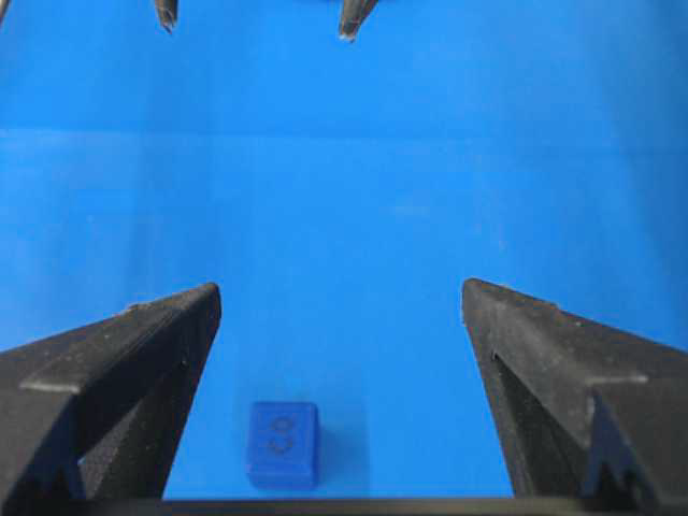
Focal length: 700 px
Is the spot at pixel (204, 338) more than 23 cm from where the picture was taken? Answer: No
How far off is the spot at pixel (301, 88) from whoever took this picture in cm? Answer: Approximately 55.7 cm
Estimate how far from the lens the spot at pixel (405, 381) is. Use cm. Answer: Approximately 43.4 cm
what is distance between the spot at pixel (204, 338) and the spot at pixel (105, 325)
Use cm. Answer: Approximately 4.4 cm
